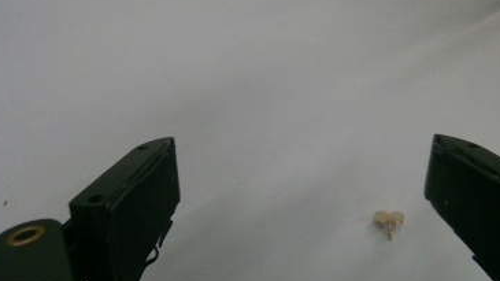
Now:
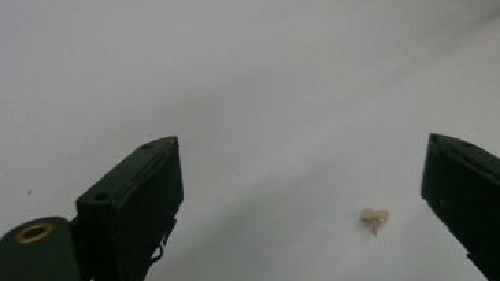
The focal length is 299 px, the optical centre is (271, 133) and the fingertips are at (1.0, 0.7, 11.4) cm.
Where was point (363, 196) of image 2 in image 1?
[374, 198]
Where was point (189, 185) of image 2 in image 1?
[186, 187]
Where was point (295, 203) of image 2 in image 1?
[301, 206]
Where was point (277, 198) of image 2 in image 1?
[281, 201]
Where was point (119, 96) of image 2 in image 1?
[113, 96]
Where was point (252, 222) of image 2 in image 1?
[254, 228]
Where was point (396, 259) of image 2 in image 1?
[415, 266]
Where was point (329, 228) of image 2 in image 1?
[340, 232]
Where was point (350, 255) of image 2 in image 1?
[362, 261]
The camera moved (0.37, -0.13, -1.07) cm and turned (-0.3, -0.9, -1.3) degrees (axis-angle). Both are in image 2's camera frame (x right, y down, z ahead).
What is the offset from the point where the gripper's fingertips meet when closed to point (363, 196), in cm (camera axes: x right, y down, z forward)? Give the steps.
In image 1: (374, 198)
Lens distortion: small
Corrected for the turn = (374, 198) rotated by (0.3, 0.9, 1.3) degrees = (378, 199)
Disparity in x = 378 - 363 = 15 px
Pixels from centre = 378 - 271 = 107 px
Depth = (focal length * move right - pixels from centre * move ahead) / disparity = (299 * 0.37 - 107 * (-1.07)) / 15 = (110.63 - (-114.49)) / 15 = 225.12 / 15 = 15.0 cm
Right of the camera = (x - centre x) * depth / focal length = (363 - 271) * 15.0 / 299 = 4.6 cm
Down from the camera = (y - centre y) * depth / focal length = (196 - 133) * 15.0 / 299 = 3.2 cm
Offset = (right, down, depth) - fingertips = (4.6, 3.2, 15.0) - (1.0, 0.7, 11.4) = (3.6, 2.5, 3.6) cm
Between the fingers? no
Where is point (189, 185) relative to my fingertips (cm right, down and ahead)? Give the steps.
In image 1: (186, 187)
Lens distortion: small
Corrected for the turn = (186, 187) rotated by (0.3, 0.9, 1.3) degrees = (190, 183)
Disparity in y = 183 - 185 = -2 px, too small to triangulate
Depth by eye: about 14.4 cm
Right of the camera = (x - centre x) * depth / focal length = (189 - 271) * 14.4 / 299 = -3.9 cm
Down from the camera = (y - centre y) * depth / focal length = (185 - 133) * 14.4 / 299 = 2.5 cm
Offset = (right, down, depth) - fingertips = (-3.9, 2.5, 14.4) - (1.0, 0.7, 11.4) = (-4.9, 1.8, 3.0) cm
Between the fingers? no
